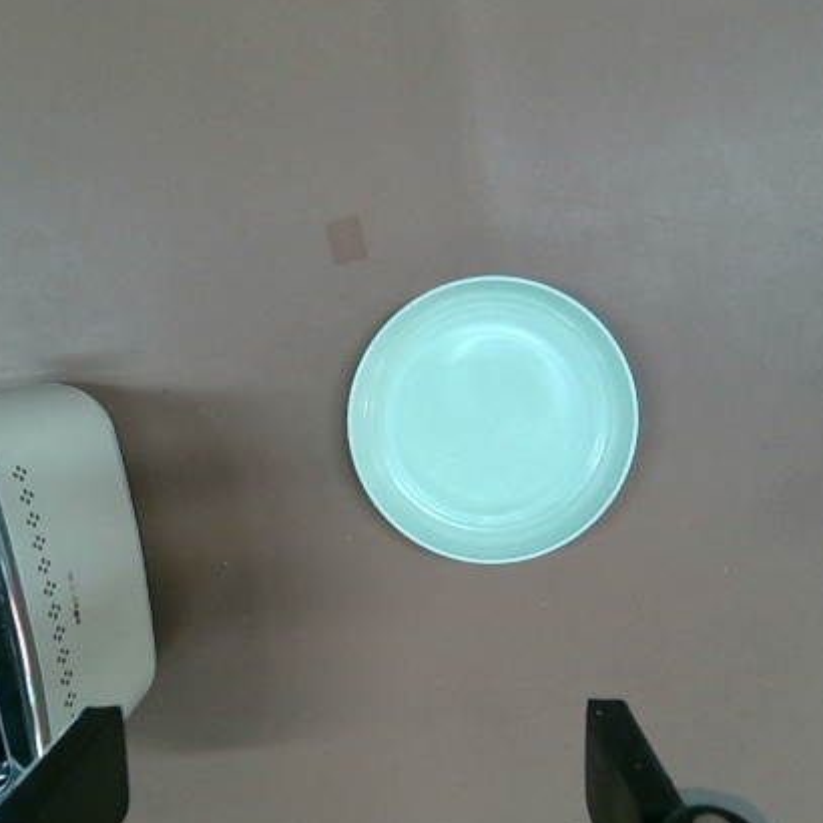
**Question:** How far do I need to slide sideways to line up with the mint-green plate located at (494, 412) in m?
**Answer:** The TCP must translate sideways to align with the mint-green plate located at (494, 412), by 0.069 meters to the right.

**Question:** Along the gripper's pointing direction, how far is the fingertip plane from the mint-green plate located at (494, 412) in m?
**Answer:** The axial distance from the jaws to the mint-green plate located at (494, 412) is 0.390 meters.

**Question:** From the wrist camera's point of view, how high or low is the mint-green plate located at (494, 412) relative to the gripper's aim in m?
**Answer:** The gripper's vertical error to the mint-green plate located at (494, 412), expressed in its own frame, is 0.038 meters up.

